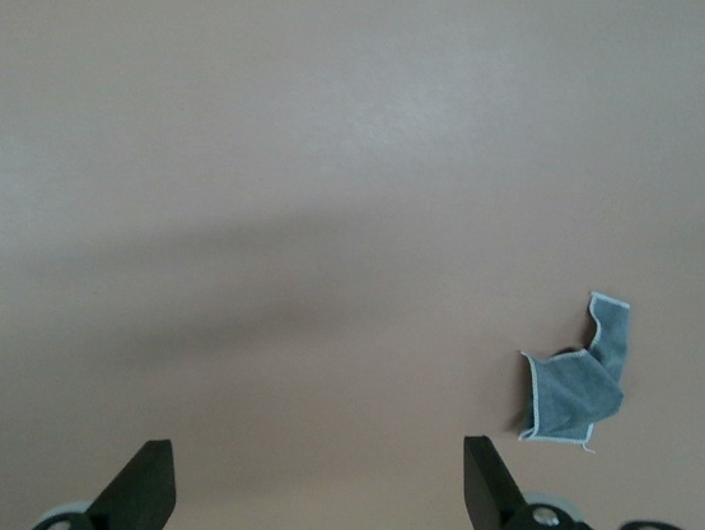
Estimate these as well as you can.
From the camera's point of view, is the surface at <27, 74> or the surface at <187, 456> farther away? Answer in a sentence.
The more distant is the surface at <187, 456>.
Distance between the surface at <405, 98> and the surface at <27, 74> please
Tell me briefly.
~398 millimeters
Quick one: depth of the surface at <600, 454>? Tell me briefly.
627 millimeters from the camera.
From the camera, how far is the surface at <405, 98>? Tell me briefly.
Estimated at 530 millimeters.
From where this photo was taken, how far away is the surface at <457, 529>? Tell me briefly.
Around 639 millimeters.
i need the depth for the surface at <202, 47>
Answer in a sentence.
The camera is 513 millimeters from the surface at <202, 47>.
